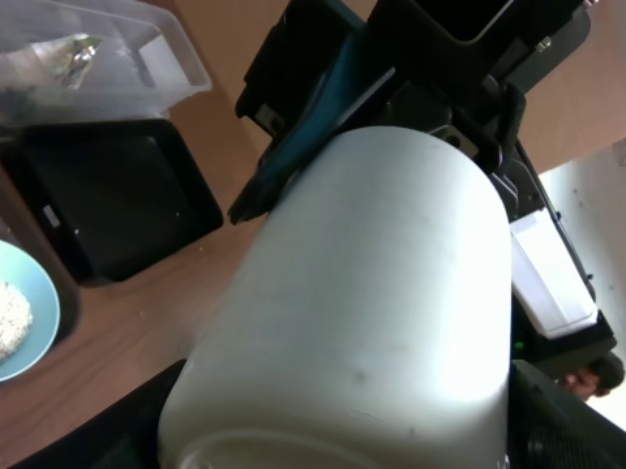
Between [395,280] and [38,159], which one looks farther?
[38,159]

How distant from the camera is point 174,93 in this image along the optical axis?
2.070ft

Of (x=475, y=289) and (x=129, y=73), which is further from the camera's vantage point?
(x=129, y=73)

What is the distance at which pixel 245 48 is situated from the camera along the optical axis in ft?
2.957

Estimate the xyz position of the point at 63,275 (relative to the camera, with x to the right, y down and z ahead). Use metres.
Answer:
(-0.257, 0.043, 0.455)

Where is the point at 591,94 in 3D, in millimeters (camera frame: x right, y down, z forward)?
(507, -256, 731)

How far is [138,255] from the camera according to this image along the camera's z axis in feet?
1.841

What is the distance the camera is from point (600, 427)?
5.9cm

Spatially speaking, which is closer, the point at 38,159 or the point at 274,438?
the point at 274,438

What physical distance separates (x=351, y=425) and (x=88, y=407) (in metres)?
0.458

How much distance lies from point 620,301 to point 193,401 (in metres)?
4.001

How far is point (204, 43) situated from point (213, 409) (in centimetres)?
97.7

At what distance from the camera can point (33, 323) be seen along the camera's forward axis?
0.401 meters

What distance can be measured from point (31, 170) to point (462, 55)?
0.462 m

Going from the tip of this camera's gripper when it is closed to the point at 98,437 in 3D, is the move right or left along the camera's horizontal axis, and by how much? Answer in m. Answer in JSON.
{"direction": "left", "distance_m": 0.039}

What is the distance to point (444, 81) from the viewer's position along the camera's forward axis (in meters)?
0.153

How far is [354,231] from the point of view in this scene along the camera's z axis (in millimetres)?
85

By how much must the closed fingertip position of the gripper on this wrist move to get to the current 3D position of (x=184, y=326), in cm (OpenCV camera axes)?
(-17.9, 9.1, 49.3)

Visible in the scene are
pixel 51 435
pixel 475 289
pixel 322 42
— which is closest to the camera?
pixel 475 289

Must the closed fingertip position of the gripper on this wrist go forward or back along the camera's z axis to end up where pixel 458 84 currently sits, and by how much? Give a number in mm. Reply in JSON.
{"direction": "forward", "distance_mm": 57}

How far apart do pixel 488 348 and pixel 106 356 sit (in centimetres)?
48.0

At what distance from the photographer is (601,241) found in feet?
10.262

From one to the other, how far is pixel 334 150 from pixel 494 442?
0.074m

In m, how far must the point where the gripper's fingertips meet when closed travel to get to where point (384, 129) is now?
0.065

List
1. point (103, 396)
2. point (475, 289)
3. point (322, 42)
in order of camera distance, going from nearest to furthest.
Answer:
point (475, 289), point (322, 42), point (103, 396)

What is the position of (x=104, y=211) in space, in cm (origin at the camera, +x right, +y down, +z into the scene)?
(-25.5, -2.8, 53.9)

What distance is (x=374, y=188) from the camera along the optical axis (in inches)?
3.68
